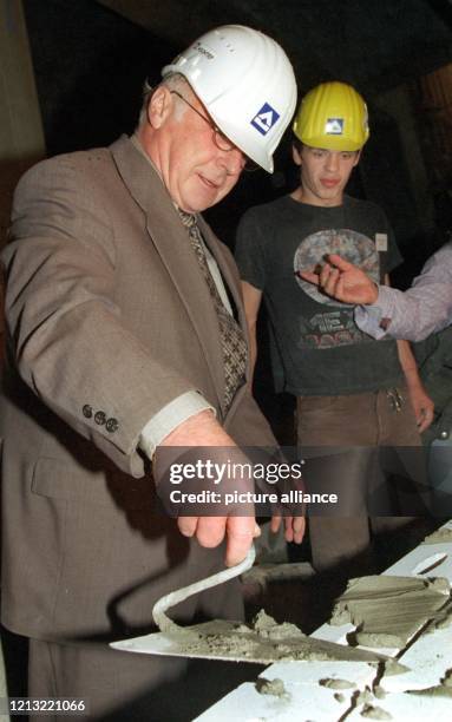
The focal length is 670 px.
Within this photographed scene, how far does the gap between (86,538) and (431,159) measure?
16.5 ft

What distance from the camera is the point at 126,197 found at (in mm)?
1358

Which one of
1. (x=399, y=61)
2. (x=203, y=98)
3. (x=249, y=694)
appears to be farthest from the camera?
(x=399, y=61)

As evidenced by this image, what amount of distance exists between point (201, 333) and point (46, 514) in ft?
1.55

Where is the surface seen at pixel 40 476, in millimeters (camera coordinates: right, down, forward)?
(-349, 217, 1262)

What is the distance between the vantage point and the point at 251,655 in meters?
0.90

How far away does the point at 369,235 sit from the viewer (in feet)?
8.53

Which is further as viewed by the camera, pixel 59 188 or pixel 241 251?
pixel 241 251

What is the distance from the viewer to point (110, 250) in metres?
1.24

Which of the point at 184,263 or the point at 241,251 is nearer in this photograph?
the point at 184,263

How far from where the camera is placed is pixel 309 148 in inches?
103

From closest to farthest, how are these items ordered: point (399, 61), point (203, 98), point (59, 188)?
point (59, 188) → point (203, 98) → point (399, 61)

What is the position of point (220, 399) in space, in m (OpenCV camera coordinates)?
(-0.01, 0.08, 1.48)

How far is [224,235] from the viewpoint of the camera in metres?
5.24

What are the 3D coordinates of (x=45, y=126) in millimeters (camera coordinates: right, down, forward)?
(-1101, -1428, 4086)

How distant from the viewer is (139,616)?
4.40ft

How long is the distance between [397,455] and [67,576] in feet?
5.24

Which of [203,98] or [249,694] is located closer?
[249,694]

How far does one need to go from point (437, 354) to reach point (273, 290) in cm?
65

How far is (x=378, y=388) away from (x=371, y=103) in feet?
11.7

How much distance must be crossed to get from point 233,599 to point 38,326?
3.40 feet

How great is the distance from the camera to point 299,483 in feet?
6.22

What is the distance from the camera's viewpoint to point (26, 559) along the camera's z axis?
131 centimetres
